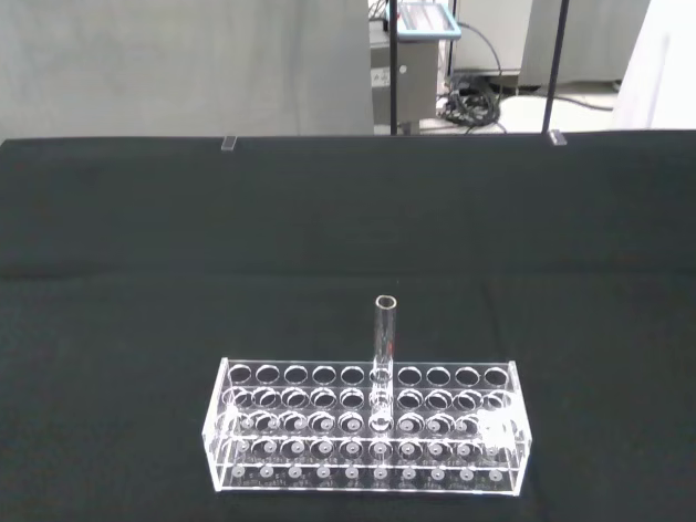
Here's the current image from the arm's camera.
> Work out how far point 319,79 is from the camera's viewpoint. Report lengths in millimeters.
approximately 1756 millimeters
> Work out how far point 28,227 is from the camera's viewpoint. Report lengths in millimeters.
approximately 863 millimeters
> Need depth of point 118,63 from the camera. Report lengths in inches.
approximately 67.4 inches
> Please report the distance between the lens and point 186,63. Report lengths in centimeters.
approximately 172.0 centimeters
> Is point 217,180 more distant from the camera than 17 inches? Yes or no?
yes
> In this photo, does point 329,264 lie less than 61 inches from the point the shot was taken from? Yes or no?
yes
